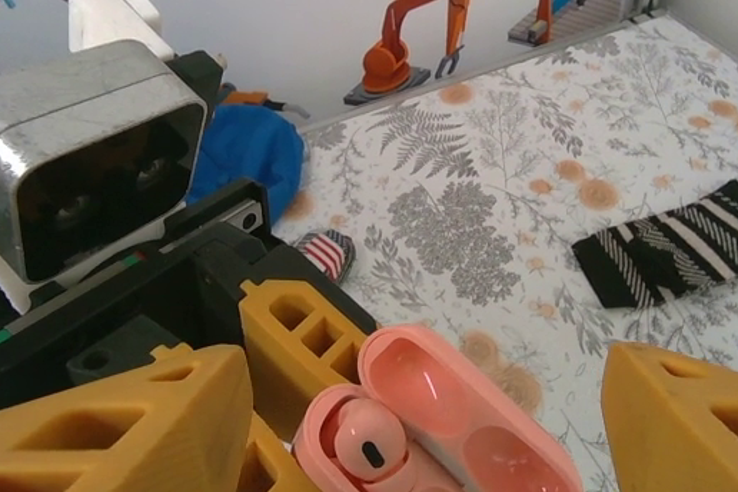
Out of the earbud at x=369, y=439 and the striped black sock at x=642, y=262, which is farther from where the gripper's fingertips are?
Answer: the striped black sock
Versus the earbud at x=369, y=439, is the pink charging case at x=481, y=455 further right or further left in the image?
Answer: right
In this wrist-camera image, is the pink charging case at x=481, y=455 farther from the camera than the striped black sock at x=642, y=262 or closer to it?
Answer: closer
